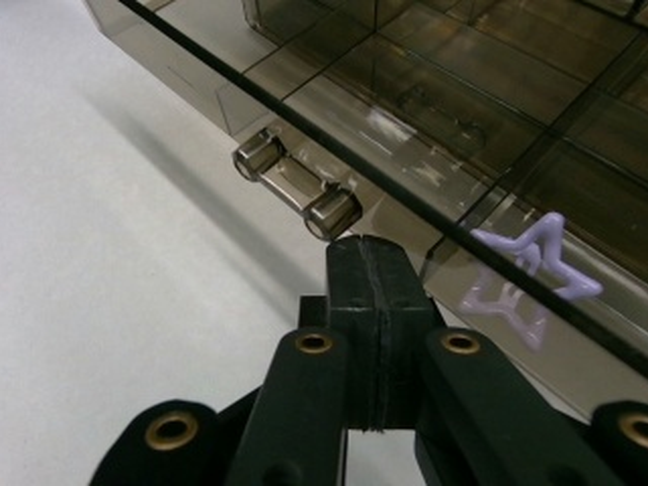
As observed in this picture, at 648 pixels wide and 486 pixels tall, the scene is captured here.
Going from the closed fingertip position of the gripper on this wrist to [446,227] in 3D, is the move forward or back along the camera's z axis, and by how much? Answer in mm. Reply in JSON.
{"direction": "back", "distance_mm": 32}

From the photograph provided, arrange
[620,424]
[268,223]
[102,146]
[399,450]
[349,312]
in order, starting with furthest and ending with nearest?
[102,146] > [268,223] > [399,450] > [349,312] > [620,424]

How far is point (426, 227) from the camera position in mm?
84

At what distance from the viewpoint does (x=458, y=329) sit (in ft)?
0.235

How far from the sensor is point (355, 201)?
9.6 cm

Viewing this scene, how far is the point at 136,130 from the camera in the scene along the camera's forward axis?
186mm

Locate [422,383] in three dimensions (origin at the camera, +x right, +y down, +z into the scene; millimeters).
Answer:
(16, 23, 72)

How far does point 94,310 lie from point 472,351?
0.416 feet

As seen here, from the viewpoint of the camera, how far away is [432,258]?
0.089m

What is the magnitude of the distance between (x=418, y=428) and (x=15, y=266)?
0.151 metres

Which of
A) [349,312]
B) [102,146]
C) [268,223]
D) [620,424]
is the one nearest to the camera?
[620,424]

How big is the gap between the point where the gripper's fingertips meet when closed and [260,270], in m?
0.048

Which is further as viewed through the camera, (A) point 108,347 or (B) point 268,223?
(B) point 268,223

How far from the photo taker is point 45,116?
19.3 centimetres

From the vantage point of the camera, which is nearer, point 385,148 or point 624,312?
point 624,312

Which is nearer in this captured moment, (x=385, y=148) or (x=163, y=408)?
(x=163, y=408)

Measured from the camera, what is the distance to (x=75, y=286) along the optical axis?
0.493ft

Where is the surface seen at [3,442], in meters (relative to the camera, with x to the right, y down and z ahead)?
(-0.093, 0.058, 0.126)

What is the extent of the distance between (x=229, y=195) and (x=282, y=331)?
58 mm

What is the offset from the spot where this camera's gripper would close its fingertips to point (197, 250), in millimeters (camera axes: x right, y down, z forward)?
(-53, -4, 43)

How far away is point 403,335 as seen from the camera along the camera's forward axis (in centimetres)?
7.4

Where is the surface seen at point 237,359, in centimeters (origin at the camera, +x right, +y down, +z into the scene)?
(-2.6, 3.6, 13.5)

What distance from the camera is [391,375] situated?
0.245 ft

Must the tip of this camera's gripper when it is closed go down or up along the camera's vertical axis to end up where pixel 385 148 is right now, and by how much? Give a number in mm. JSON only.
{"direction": "up", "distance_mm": 44}

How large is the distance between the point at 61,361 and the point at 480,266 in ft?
0.424

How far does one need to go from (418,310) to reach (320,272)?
0.076 m

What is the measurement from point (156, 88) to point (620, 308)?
19.7cm
